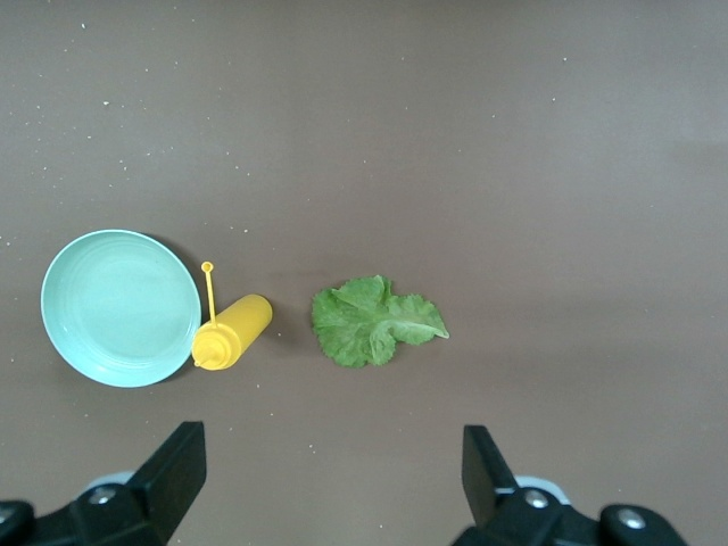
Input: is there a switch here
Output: no
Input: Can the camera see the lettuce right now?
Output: yes
